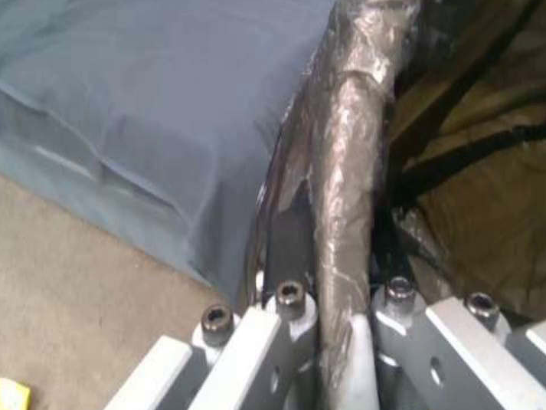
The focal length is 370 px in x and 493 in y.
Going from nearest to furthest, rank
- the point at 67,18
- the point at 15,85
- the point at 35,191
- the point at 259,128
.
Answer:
the point at 259,128
the point at 15,85
the point at 67,18
the point at 35,191

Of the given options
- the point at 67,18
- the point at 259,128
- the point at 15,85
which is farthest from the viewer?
the point at 67,18

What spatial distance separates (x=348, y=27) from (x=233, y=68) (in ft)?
1.448

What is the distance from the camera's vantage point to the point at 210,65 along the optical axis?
0.557m

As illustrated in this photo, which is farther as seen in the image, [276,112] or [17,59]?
[17,59]

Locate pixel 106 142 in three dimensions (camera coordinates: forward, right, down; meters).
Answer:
(0.517, -0.222, -0.063)

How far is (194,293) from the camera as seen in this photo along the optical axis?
71.1 cm

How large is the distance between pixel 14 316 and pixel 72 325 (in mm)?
121

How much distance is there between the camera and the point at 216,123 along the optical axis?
0.468 m

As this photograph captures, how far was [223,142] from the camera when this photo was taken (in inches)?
17.92

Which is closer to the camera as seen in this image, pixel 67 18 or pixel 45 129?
pixel 45 129

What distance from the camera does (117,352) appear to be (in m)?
0.660

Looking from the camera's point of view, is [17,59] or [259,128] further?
[17,59]

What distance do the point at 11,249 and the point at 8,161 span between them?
0.547 ft

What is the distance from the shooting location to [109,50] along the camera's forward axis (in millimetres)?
613

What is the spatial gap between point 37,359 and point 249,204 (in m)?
0.464

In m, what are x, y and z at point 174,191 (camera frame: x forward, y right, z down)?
(0.481, -0.122, -0.013)

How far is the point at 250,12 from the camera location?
0.663 m

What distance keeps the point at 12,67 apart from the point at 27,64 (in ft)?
0.079

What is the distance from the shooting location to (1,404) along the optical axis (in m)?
0.603

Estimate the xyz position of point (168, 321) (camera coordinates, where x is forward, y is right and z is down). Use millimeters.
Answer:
(685, -185, 154)

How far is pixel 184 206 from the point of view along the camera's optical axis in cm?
47.7

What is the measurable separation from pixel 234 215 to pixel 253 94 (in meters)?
0.125
